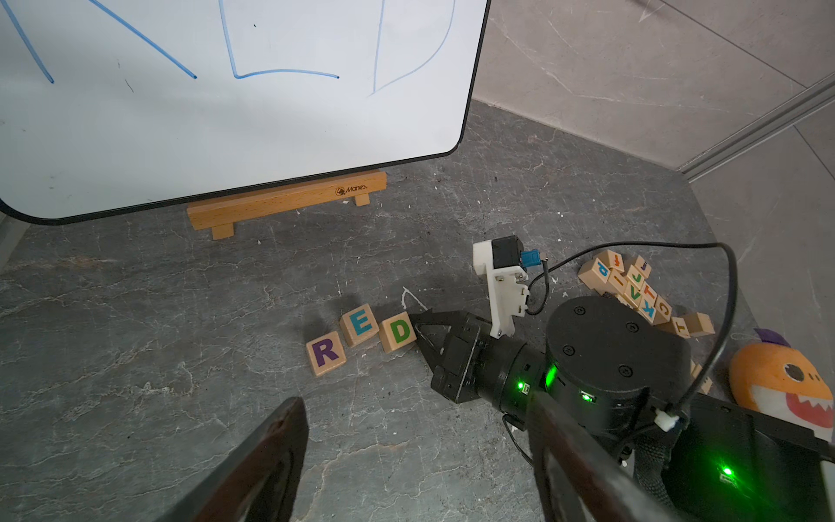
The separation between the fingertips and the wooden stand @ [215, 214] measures 10.0 inches.
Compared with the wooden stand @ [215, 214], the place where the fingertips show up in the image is lower.
